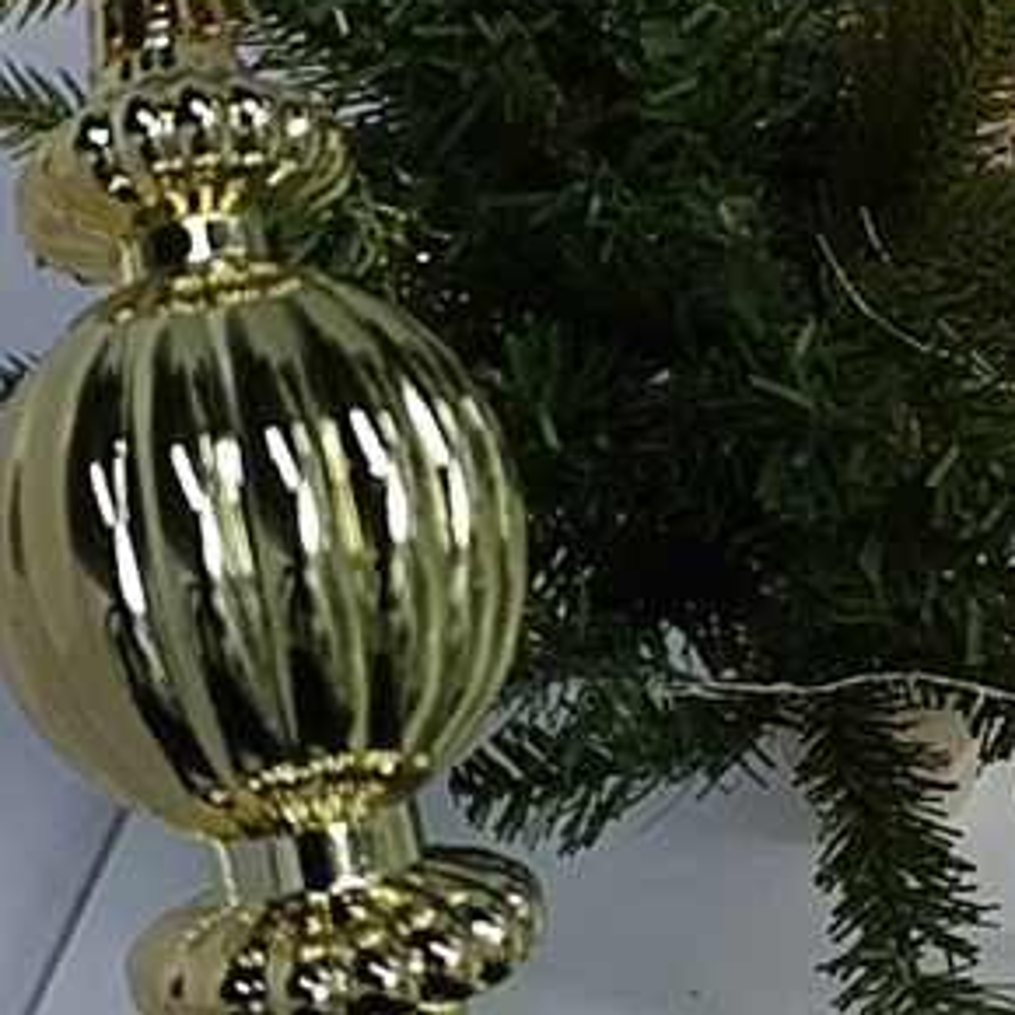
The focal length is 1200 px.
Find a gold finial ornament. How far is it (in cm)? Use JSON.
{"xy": [253, 505], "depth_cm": 7.0}
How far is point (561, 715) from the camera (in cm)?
20.7
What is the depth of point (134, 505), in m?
0.069
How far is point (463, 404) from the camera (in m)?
0.083
